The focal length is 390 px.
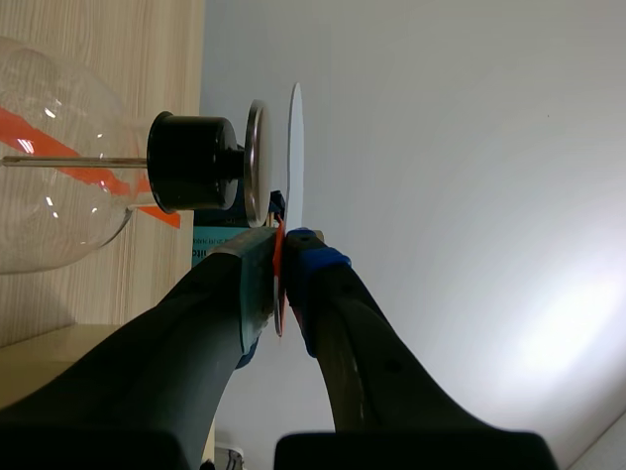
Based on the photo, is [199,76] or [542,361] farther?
[542,361]

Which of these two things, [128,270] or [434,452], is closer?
[434,452]

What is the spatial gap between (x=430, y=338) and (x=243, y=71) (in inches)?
44.68

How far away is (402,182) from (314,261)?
3.376 feet

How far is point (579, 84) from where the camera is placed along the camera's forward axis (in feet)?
3.078

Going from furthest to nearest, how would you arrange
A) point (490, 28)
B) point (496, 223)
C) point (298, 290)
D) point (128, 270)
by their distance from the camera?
point (496, 223), point (490, 28), point (128, 270), point (298, 290)

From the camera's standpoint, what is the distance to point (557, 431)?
184.7cm

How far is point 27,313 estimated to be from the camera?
24.5cm

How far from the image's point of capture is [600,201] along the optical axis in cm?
110.1

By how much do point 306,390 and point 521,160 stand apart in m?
1.232

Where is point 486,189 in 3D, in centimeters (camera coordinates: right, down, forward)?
(49.6, -12.9, 109.3)

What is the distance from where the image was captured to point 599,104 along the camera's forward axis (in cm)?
96.0

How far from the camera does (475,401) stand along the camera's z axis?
172.1cm

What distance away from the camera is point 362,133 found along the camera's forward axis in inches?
39.88

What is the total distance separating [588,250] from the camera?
3.921 ft

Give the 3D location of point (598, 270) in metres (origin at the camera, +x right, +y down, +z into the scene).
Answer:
(0.934, 0.115, 1.239)

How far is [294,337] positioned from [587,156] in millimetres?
1115

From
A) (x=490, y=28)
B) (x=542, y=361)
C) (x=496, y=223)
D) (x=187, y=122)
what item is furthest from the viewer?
(x=542, y=361)

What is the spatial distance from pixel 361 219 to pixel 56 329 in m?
0.948

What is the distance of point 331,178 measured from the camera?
1.084 m

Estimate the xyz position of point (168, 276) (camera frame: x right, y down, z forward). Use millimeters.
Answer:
(-178, 51, 482)

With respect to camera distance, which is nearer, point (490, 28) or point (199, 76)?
point (199, 76)

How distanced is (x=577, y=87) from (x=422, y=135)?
1.291 ft
